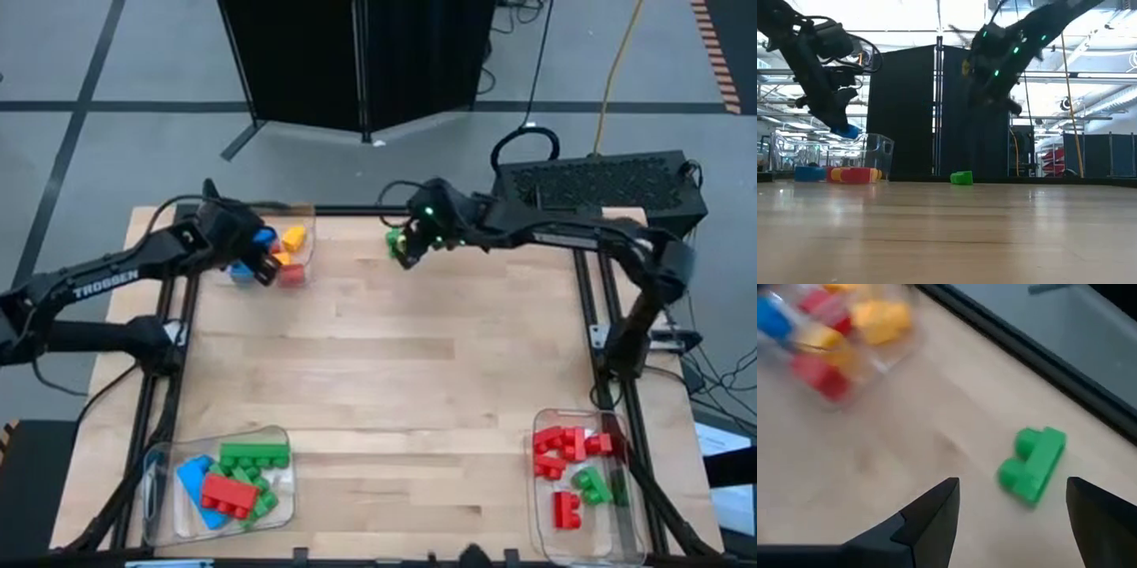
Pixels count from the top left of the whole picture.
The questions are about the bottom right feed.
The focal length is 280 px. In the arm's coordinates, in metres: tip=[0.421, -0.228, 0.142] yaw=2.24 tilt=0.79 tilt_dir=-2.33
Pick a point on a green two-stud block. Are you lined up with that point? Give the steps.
Green two-stud block: at (1032, 464)
Going straight down, the gripper lands at: (1024, 527)
Offset right in the image ≈ 0.010 m
Offset up in the image ≈ 0.046 m
Image right, in the arm's axes = (cos(yaw), sin(yaw)) = (cos(2.24), sin(2.24)) = (-0.620, 0.784)
Image up, in the arm's axes = (-sin(yaw), cos(yaw)) = (-0.784, -0.620)
Move = offset right * image right + offset up * image up = 0.010 * (-0.620, 0.784) + 0.046 * (-0.784, -0.620) = (-0.042, -0.021) m
Goal = tip + move = (0.421, -0.228) + (-0.042, -0.021) = (0.379, -0.249) m
Length of the move = sqrt((-0.042)^2 + (-0.021)^2) = 0.047 m
Lined up (within 0.02 m)? 0.047 >= 0.02, so no
